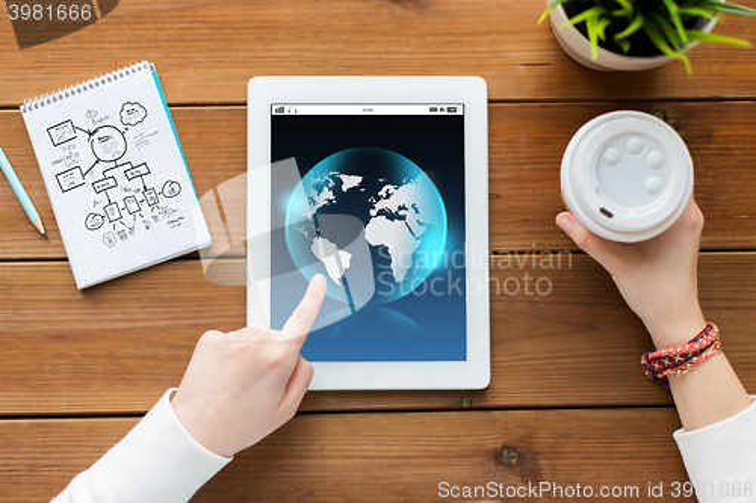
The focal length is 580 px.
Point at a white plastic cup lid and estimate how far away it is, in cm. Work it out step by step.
Location: (626, 175)
Endpoints: (564, 154), (688, 197)
Apparent size = sqrt((688 - 564)^2 + (197 - 154)^2) = 131 px
Physical size ≈ 8.9 cm
Depth = focal length * physical size / apparent size = 580 * 8.9 / 131 = 39.4 cm
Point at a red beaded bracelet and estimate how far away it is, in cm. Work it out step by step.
Location: (682, 355)
Endpoints: (644, 372), (718, 337)
Apparent size = sqrt((718 - 644)^2 + (372 - 337)^2) = 82 px
Physical size ≈ 6.0 cm
Depth = focal length * physical size / apparent size = 580 * 6.0 / 82 = 42.4 cm
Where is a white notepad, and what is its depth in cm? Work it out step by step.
Location: (115, 174)
Endpoints: (88, 83), (142, 268)
Apparent size = sqrt((142 - 88)^2 + (268 - 83)^2) = 193 px
Physical size ≈ 15.0 cm
Depth = focal length * physical size / apparent size = 580 * 15.0 / 193 = 45.1 cm
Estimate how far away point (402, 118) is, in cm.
45.3
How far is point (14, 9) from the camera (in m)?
0.463
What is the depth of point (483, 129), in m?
0.457
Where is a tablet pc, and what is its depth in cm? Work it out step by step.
Location: (374, 225)
Endpoints: (340, 77), (410, 388)
Apparent size = sqrt((410 - 340)^2 + (388 - 77)^2) = 319 px
Physical size ≈ 24.7 cm
Depth = focal length * physical size / apparent size = 580 * 24.7 / 319 = 44.9 cm
